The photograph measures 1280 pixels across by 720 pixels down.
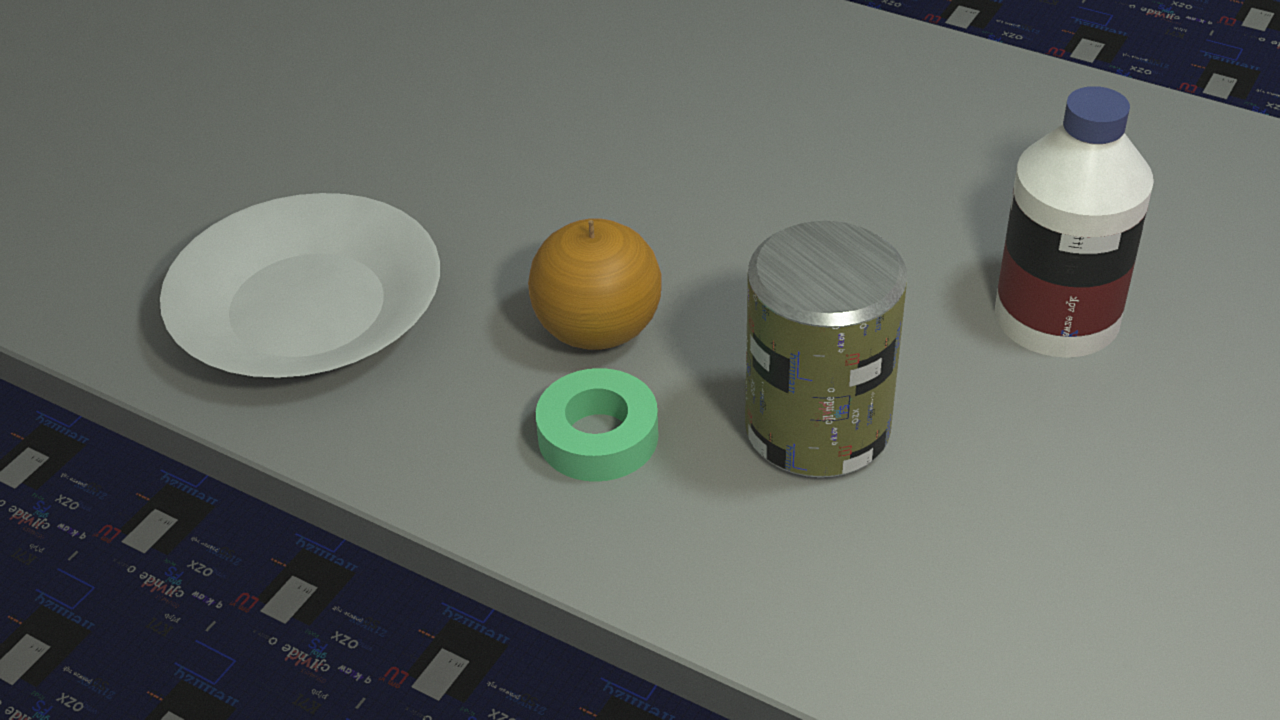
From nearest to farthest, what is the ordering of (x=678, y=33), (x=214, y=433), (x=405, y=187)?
(x=214, y=433)
(x=405, y=187)
(x=678, y=33)

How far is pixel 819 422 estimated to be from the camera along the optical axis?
791mm

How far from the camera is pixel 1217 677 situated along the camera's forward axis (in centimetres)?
73.1

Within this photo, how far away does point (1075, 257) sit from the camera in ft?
2.729

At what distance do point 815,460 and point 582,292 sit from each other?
148 millimetres

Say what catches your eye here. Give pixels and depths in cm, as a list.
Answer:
- can [823, 347]: 75.7 cm
- plate [300, 285]: 93.5 cm

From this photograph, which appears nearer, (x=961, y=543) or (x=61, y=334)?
(x=961, y=543)

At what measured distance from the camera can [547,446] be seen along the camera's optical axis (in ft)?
2.710

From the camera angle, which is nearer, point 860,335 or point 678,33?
point 860,335

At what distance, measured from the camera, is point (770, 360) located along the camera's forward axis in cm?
77.9

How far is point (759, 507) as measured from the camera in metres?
0.811

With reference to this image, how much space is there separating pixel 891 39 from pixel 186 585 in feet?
3.492

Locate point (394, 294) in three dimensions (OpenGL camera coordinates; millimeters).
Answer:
(-136, 36, -921)

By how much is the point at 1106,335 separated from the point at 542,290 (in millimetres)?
299

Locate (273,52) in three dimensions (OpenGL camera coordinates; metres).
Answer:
(-0.246, 0.207, -1.113)

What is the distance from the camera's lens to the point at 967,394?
2.828 feet

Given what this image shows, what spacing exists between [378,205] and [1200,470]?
472 mm

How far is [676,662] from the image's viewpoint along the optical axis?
2.459ft
